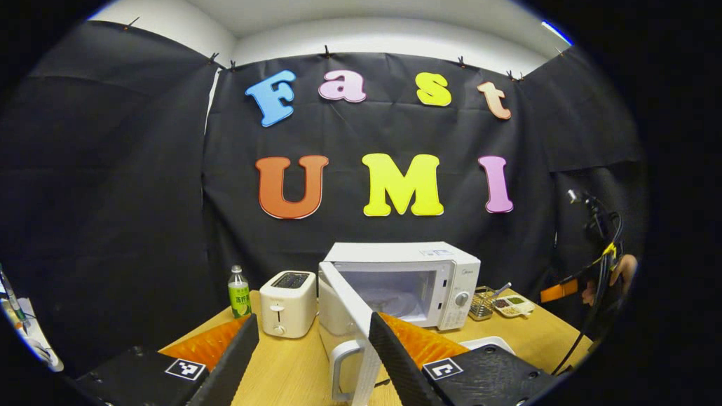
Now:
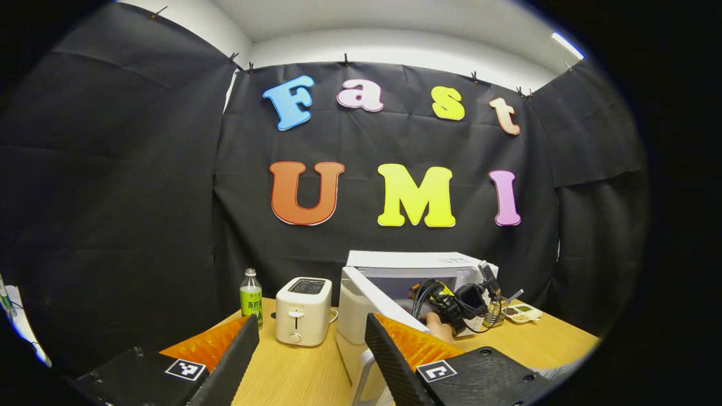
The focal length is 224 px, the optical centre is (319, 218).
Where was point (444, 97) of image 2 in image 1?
[429, 83]
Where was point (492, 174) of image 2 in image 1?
[482, 160]
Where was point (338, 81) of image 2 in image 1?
[319, 74]
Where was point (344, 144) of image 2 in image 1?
[327, 136]
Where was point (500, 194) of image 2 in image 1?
[490, 180]
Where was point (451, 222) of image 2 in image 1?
[439, 210]
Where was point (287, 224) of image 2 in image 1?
[275, 218]
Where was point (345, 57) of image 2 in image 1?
[325, 48]
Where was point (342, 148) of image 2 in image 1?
[325, 140]
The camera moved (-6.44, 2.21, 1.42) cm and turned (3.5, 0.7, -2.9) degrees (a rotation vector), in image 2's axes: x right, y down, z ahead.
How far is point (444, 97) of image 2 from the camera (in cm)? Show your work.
Same point in image 1: (429, 83)
Lens distortion: too large to triangulate
Depth ≈ 83.9 cm
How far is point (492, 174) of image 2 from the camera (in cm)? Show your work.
Same point in image 1: (482, 160)
Lens distortion: too large to triangulate
Depth ≈ 76.2 cm
